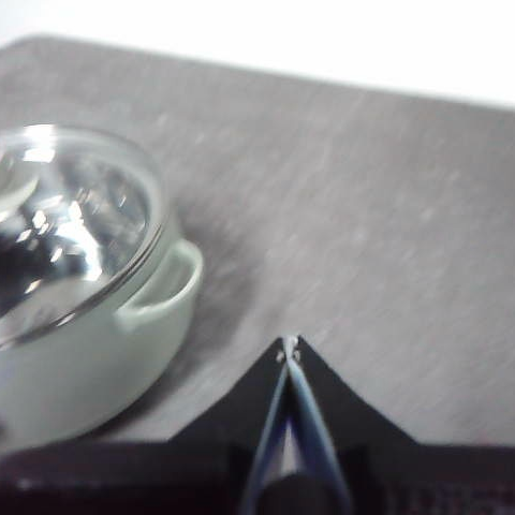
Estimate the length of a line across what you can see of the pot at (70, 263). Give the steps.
Real size ≈ 25.0 cm
Opposite edges: (70, 128), (70, 436)
Size in the image = 436 - 128 = 308 px
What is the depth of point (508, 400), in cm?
39.0
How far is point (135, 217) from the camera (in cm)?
41.9
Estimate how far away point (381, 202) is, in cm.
56.9
